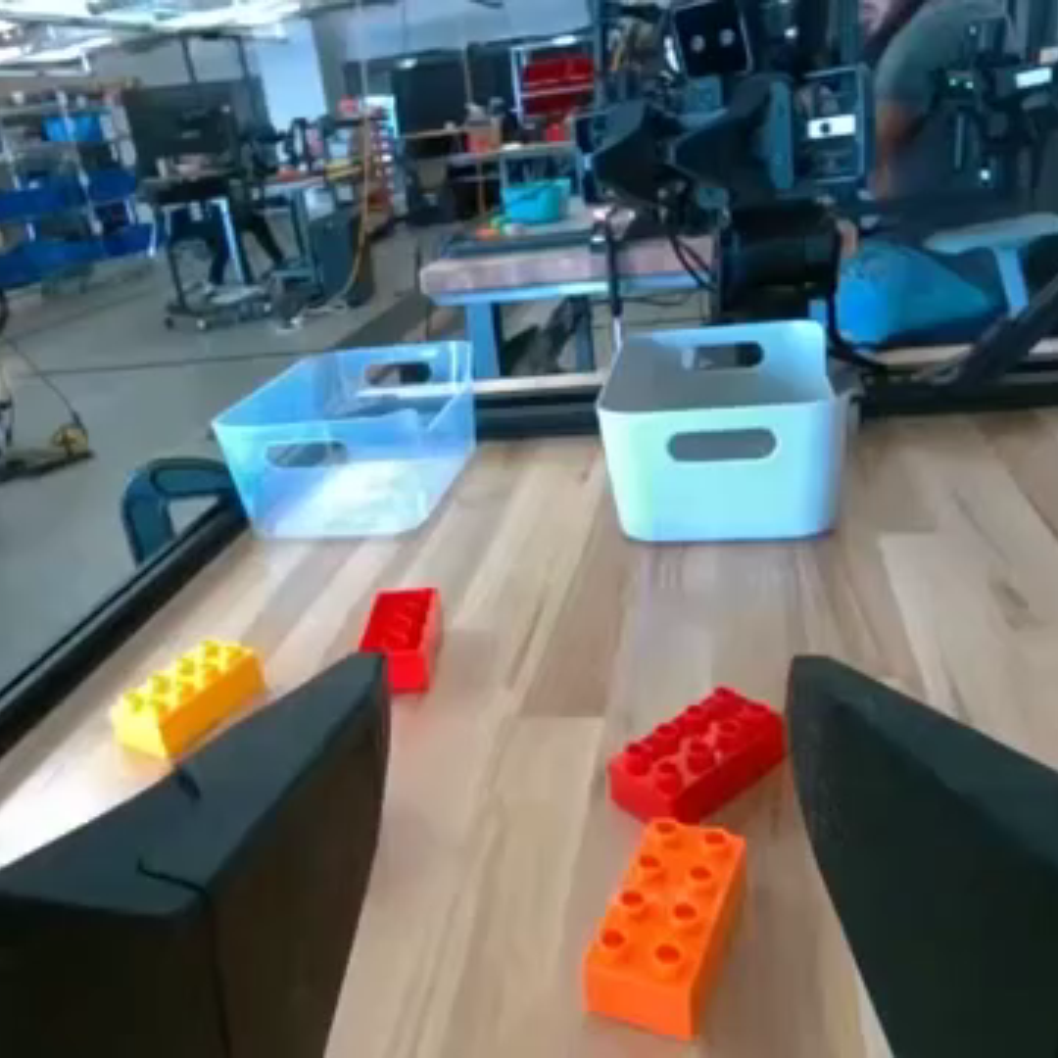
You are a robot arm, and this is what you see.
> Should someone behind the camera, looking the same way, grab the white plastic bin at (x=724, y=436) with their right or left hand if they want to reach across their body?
Left
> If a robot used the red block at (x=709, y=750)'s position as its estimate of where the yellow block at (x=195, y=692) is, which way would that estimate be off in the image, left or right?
Right
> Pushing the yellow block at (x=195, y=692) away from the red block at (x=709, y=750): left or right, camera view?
Left
